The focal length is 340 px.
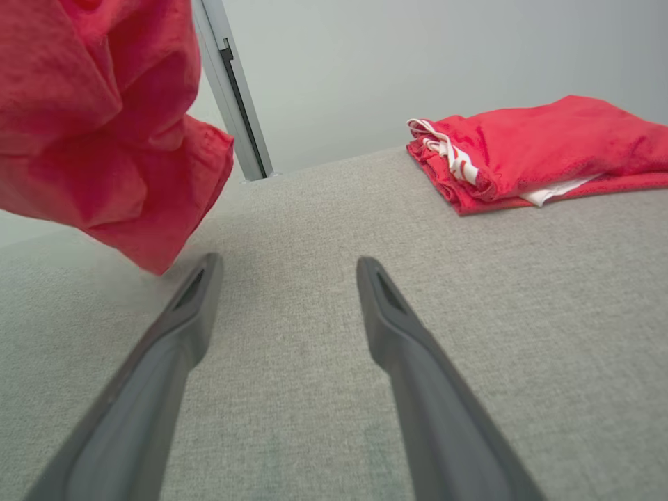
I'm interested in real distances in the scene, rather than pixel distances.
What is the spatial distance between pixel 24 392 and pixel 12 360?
4.3 cm

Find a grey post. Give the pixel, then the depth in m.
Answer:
(229, 84), 0.598 m

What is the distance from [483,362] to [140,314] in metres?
0.222

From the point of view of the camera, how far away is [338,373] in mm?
180

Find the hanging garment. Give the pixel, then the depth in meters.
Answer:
[58, 125], 0.114 meters

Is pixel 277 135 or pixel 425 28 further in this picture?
pixel 277 135

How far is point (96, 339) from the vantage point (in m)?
0.222

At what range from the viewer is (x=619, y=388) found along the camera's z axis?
15.6 centimetres

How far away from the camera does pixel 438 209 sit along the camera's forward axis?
0.275 meters

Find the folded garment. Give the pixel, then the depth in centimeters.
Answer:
[545, 145], 27.5 centimeters

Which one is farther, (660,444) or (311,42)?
(311,42)

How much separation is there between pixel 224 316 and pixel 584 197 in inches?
10.51

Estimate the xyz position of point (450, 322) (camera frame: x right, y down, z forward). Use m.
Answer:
(0.063, 0.039, 0.194)

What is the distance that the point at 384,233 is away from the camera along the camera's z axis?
263 mm

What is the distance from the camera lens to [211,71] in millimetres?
574

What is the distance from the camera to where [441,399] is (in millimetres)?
69

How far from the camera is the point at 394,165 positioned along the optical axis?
36.2 centimetres

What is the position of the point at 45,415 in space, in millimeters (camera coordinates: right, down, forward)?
(-173, 100, 182)

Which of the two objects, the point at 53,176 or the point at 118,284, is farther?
the point at 118,284

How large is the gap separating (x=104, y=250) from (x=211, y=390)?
0.236 metres
